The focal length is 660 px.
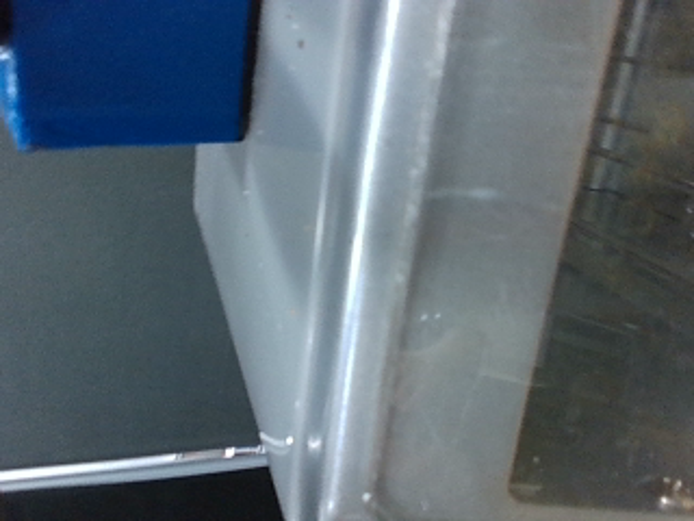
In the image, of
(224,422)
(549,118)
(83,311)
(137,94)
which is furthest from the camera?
(224,422)

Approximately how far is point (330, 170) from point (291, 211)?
0.02 metres

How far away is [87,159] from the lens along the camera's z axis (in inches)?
18.41

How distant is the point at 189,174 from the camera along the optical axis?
492 mm

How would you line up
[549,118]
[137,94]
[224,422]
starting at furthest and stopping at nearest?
1. [224,422]
2. [137,94]
3. [549,118]

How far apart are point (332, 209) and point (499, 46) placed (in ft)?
0.09

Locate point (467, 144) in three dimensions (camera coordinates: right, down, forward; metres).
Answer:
(0.012, -0.012, 0.070)

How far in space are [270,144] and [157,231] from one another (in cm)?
41.6

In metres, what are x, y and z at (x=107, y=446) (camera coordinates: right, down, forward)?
(-0.228, 0.169, 0.606)

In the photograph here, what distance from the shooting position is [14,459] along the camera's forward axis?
584 mm

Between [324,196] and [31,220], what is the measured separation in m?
0.45

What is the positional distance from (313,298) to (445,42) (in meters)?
0.04

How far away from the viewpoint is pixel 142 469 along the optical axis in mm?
628

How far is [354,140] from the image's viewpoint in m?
0.07

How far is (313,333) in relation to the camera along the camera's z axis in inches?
3.49

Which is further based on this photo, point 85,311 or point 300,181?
point 85,311

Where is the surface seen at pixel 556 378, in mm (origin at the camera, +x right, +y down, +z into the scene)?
(24, 15, 81)

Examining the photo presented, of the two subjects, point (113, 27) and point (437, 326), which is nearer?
point (437, 326)

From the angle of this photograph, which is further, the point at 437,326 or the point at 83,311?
the point at 83,311

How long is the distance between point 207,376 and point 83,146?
0.50m

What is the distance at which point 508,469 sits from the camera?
0.08m

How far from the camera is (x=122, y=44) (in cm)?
11.1

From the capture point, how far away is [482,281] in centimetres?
7.5
